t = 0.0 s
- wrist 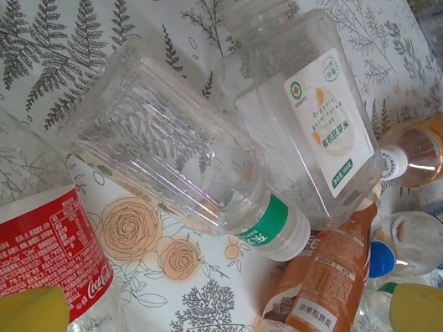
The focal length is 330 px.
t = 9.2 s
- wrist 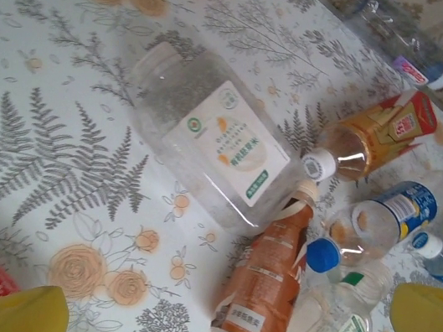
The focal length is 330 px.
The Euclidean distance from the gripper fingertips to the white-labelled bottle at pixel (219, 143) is 17.3 cm.
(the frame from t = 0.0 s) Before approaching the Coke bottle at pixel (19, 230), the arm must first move 7.3 cm left and 0.7 cm up.
